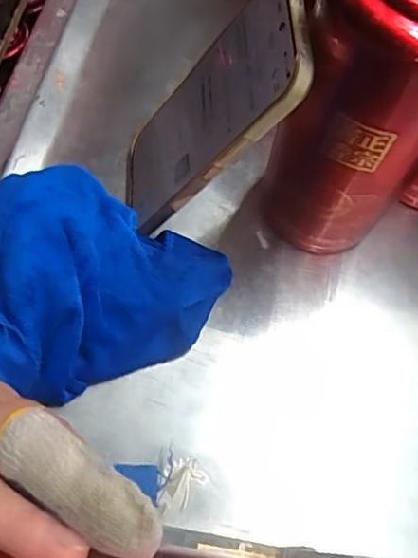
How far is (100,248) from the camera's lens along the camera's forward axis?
31.2 centimetres

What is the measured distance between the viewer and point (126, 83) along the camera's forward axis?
1.306ft

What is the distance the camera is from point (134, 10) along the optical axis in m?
0.43

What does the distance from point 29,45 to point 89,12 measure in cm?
5.9

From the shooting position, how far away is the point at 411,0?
0.681 feet

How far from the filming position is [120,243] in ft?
1.04

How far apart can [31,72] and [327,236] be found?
9.16 inches

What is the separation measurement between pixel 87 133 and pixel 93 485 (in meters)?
0.26

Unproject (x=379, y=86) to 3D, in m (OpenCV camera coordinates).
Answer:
(0.074, -0.084, 0.238)

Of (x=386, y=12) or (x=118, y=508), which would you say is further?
(x=386, y=12)

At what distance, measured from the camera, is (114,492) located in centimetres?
17.4

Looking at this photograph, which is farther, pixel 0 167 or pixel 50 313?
pixel 0 167

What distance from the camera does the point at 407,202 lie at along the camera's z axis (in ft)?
1.23

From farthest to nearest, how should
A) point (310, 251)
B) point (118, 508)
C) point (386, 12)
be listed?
1. point (310, 251)
2. point (386, 12)
3. point (118, 508)

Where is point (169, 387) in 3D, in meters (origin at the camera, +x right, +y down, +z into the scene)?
(-0.022, 0.060, 0.314)

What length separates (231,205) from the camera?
392mm

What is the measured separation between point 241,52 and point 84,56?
0.17m

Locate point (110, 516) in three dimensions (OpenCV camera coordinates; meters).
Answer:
(-0.030, 0.071, 0.171)

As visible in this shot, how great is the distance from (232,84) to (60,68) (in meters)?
0.17

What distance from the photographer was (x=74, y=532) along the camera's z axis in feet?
0.57

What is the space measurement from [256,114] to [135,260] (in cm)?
11.2

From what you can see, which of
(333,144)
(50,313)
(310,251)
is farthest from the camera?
(310,251)

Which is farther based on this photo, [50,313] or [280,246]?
[280,246]
